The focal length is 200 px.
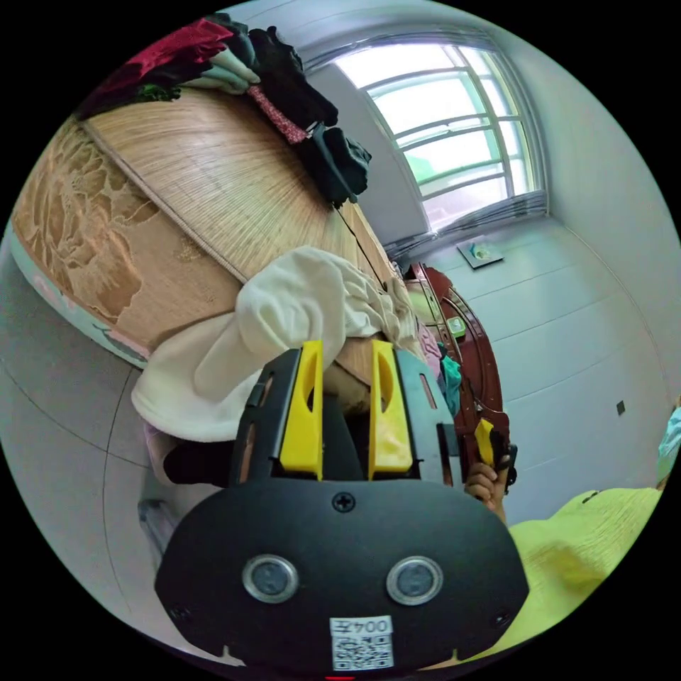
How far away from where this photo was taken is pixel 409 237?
87.81 inches

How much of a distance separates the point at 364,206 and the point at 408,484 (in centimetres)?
244.6

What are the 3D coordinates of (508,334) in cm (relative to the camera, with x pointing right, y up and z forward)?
(144.6, 11.0, 140.6)

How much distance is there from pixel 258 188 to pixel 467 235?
2.788 metres

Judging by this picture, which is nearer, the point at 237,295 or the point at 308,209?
the point at 237,295

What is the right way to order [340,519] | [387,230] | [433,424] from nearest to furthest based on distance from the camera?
[340,519], [433,424], [387,230]

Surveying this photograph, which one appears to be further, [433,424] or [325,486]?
[433,424]

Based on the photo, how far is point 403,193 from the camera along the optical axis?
176.8 centimetres

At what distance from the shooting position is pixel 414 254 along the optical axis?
7.752ft

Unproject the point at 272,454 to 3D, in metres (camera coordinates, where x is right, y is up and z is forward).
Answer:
(-0.025, -0.038, 0.062)

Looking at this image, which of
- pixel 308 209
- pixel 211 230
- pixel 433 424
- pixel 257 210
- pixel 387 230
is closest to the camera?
pixel 433 424

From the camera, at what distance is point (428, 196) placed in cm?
184.0

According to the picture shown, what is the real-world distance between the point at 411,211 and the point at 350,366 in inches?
94.05

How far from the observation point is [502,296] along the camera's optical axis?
1580mm

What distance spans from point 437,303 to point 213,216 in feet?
6.243

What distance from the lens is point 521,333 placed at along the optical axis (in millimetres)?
1336

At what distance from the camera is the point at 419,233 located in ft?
7.158

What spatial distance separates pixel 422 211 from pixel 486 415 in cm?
222.9

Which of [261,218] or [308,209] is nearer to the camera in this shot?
[261,218]

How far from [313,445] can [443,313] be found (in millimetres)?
1961

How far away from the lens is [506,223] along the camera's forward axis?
179.1 centimetres

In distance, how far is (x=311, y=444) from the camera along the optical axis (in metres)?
0.067

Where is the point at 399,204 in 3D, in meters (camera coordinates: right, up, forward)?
(0.615, 1.608, 1.882)
